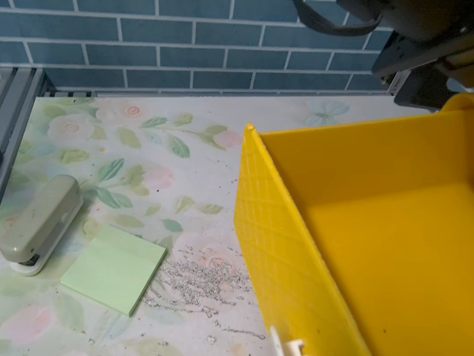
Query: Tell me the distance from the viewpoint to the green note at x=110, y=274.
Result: 31.0 cm.
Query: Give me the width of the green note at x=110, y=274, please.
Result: 7.7 cm.
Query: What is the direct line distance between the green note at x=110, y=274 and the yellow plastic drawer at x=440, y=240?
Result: 27.3 cm.
